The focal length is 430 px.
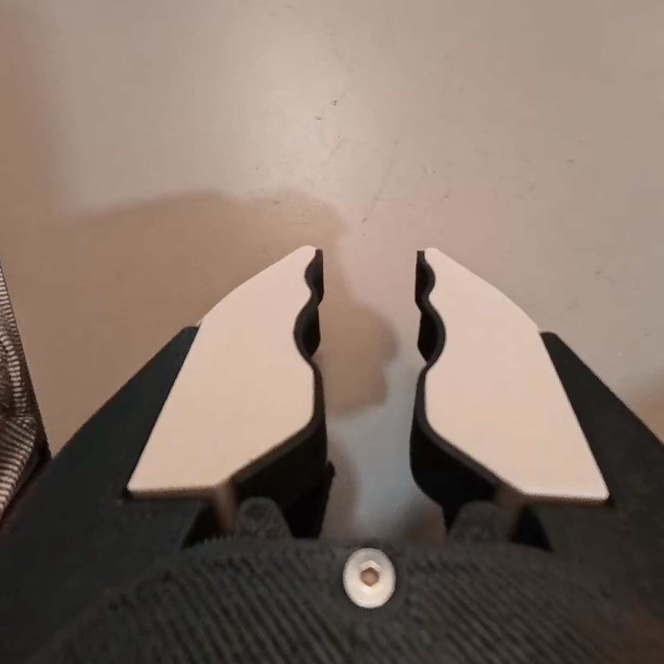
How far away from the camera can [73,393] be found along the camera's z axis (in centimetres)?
16.0

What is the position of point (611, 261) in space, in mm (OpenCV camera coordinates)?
(127, -33, 182)

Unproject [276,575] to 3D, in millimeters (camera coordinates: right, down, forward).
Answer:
(-6, 27, 55)

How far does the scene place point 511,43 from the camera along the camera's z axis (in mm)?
220

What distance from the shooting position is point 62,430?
15.7 cm

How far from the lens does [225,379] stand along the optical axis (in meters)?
0.085

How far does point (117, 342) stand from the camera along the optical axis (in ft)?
0.542

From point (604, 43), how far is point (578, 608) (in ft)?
0.982

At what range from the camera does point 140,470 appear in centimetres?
7.2

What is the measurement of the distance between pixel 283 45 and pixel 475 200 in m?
0.129

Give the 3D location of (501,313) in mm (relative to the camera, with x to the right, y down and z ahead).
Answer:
(40, -5, 98)

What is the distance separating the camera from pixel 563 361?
3.34 inches

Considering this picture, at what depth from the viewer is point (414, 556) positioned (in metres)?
0.056

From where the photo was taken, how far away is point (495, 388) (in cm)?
8.0
